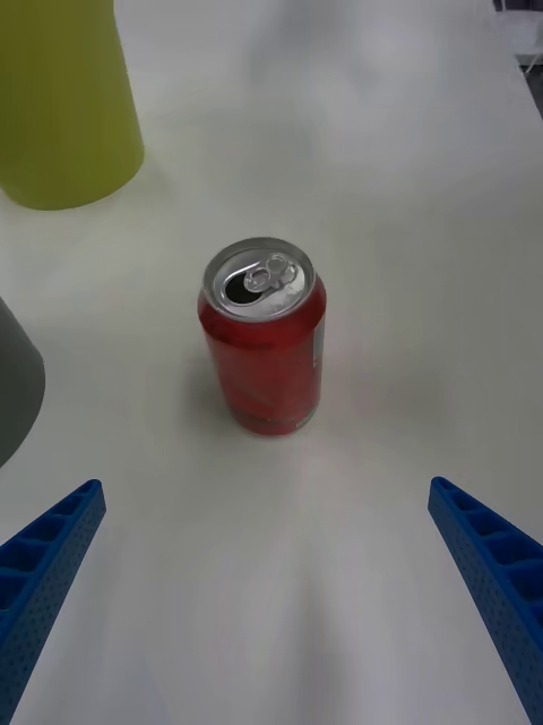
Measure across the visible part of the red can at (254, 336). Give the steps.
Physical span ≈ 6.0 cm
Edges: (206, 336), (322, 336)
Apparent span = 322 − 206 = 116 px
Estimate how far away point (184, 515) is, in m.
0.281
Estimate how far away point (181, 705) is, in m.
0.229
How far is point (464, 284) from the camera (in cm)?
36.9
